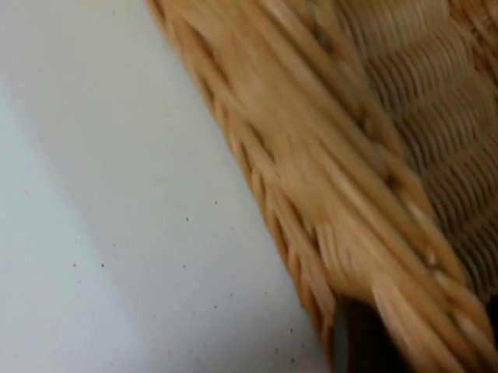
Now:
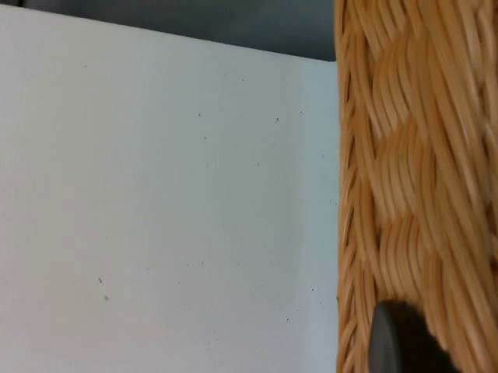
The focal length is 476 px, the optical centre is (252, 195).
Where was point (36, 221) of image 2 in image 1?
out of view
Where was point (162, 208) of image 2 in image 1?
[91, 125]
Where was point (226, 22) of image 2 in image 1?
out of view
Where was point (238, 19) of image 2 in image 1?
out of view
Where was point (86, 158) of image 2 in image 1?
out of view
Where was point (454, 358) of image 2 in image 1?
on the gripper
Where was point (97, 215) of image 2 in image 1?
out of view
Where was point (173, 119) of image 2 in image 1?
out of view
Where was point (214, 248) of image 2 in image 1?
[227, 169]
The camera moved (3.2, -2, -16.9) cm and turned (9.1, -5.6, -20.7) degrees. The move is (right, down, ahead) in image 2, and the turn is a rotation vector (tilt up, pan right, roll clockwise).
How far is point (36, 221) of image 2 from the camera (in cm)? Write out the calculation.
Match in image 1: out of view, so can't triangulate
Depth ≈ 27.4 cm
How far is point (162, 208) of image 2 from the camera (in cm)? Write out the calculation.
Match in image 1: (91, 125)
Lens distortion: small
Without the rotation = (91, 125) rotated by (-9.1, 5.6, 20.7) degrees = (163, 158)
Disparity in y = 158 - 208 = -50 px
Pixels from centre = 158 - 195 = -37 px
Depth = (focal length · move down - pixels from centre · move ahead) / disparity = (476 · (-2) - (-37) · (-16.9)) / (-50) = (-952 - 625.3) / (-50) = -1577.3 / (-50) = 31.5 cm
